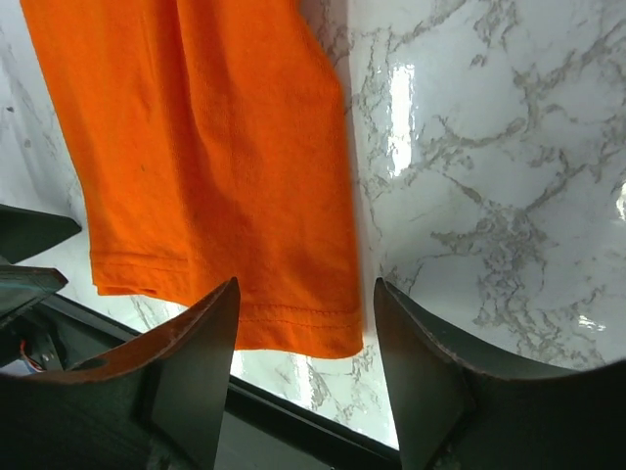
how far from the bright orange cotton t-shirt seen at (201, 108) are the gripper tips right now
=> My estimate: 83 mm.
